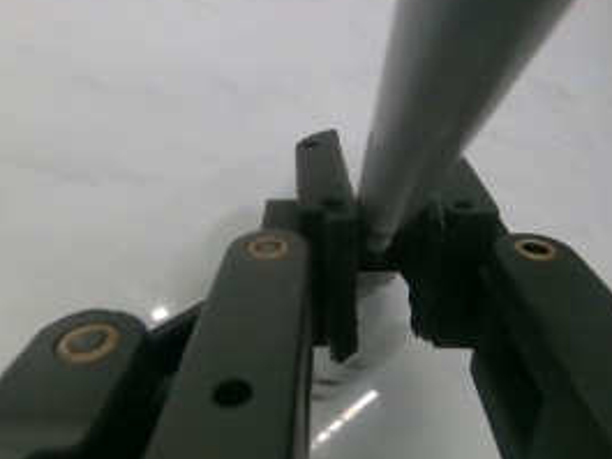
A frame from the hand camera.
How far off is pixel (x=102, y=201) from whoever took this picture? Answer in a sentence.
Along the camera's viewing axis, pixel (x=102, y=201) is 10.3 cm out.
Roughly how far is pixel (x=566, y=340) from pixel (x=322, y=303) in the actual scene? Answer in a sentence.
Going straight from pixel (x=566, y=340) to pixel (x=322, y=303) covers 4.1 cm.
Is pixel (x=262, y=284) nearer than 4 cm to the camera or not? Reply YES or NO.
NO
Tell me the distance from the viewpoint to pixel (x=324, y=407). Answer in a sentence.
Pixel (x=324, y=407) has a depth from the camera of 10.7 cm.
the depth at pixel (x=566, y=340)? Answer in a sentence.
The z-distance from the camera to pixel (x=566, y=340) is 5.9 cm.
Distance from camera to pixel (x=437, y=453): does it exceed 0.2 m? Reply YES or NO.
NO
